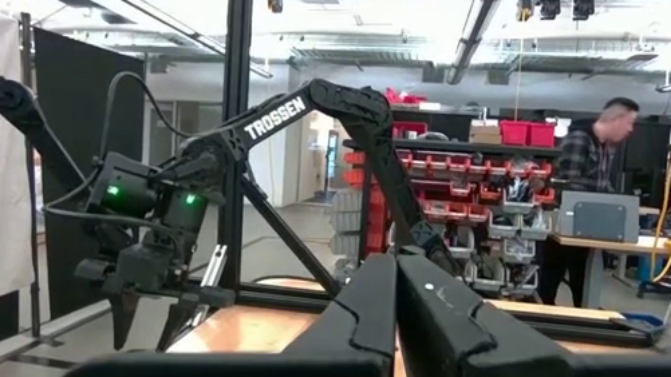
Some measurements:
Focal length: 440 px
the spot at (588,91) camera distance = 454 cm
the spot at (635,309) camera distance = 307 cm
the spot at (165,72) camera distance = 507 cm
the spot at (650,18) camera distance = 383 cm
the spot at (366,254) camera distance = 258 cm
